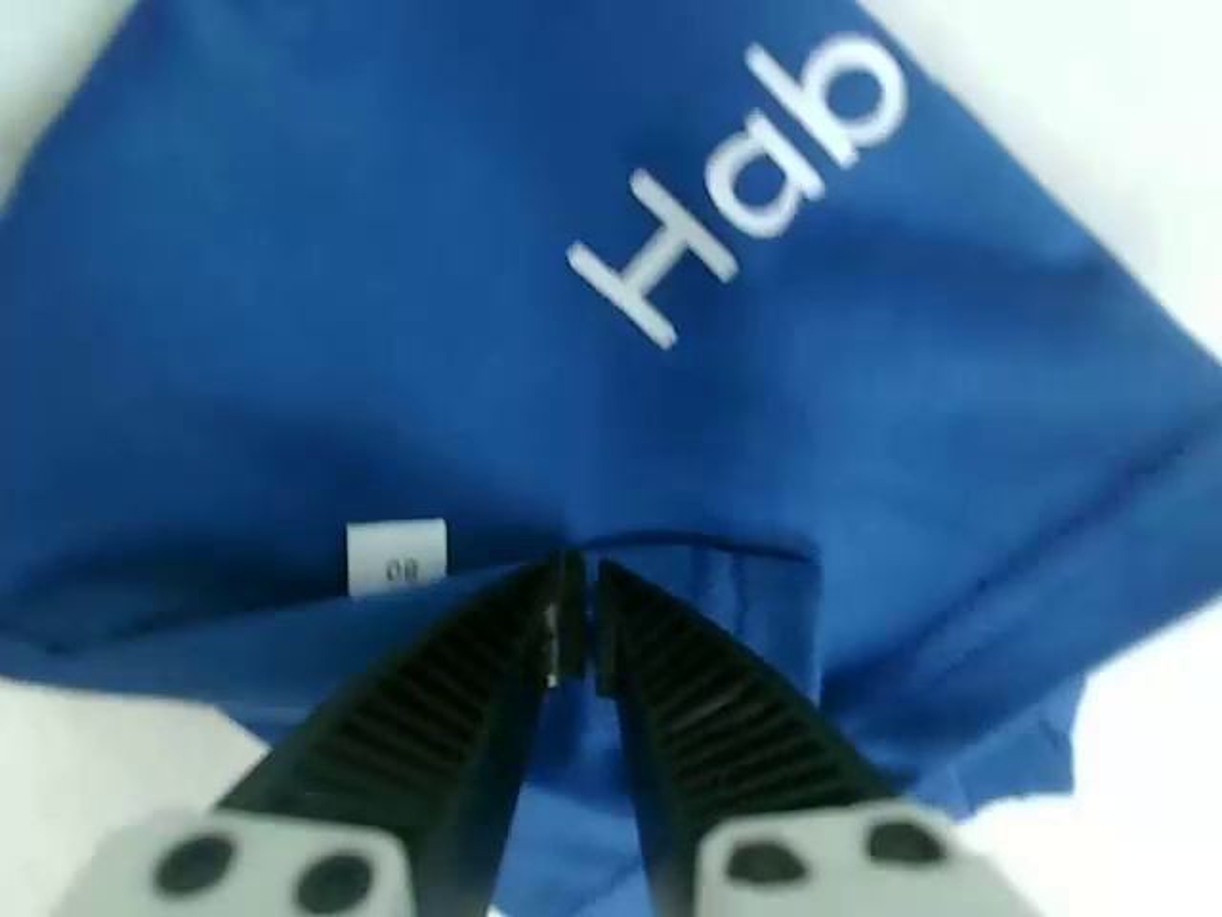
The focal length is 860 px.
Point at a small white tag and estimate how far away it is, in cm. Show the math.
Position in the image: (392, 554)
Endpoints: (348, 559), (446, 555)
Span in pixels = √((446 − 348)² + (559 − 555)²) = 98 px
Actual span ≈ 1.6 cm
Depth = focal length × actual span / span in pixels = 860 × 1.6 / 98 = 14.0 cm
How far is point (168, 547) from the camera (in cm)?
14.1
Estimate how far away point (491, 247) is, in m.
0.135
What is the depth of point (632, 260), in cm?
13.6
